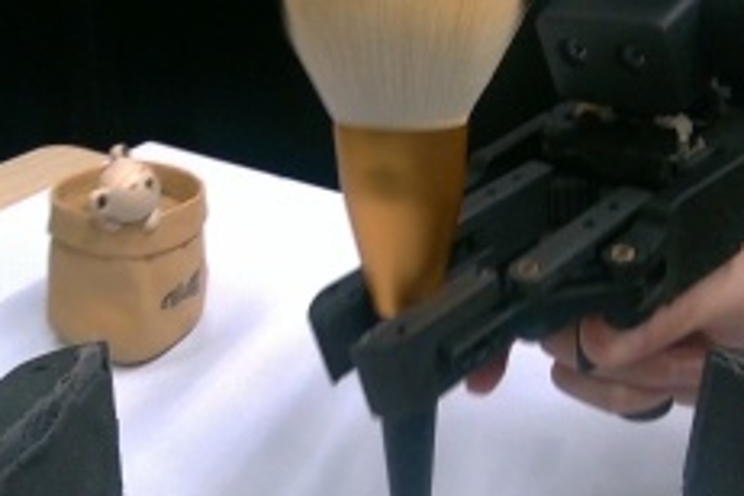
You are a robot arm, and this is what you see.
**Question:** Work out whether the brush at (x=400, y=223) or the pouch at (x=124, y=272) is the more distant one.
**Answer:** The pouch.

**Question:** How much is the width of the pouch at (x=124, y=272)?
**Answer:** 7.3 centimeters.

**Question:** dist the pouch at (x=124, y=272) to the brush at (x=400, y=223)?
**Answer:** 20.0 centimeters.

